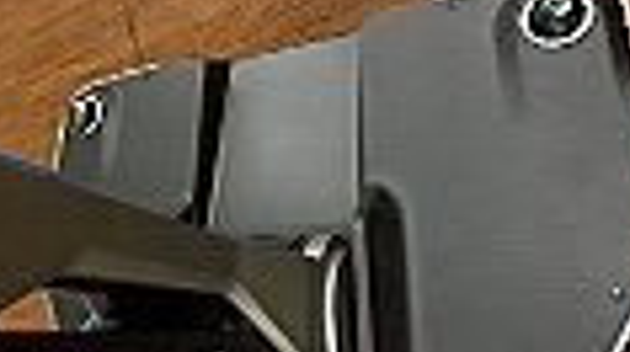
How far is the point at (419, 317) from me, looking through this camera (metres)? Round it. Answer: 0.39 metres.
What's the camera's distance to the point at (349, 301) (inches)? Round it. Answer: 15 inches.
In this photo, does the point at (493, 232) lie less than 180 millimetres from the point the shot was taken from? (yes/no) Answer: No.
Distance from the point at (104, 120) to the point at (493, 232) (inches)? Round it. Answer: 18 inches.
